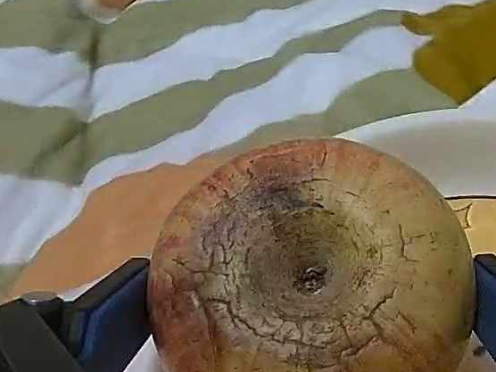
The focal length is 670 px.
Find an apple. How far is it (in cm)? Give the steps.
Location: (312, 278)
Edge pixels: (148, 294), (474, 294)
Size in the image = 474 - 148 = 326 px
Physical size ≈ 6.5 cm
Depth = focal length · physical size / size in the image = 670 · 6.5 / 326 = 13.4 cm
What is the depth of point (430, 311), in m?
0.12
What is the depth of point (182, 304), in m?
0.13
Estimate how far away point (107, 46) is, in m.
0.63
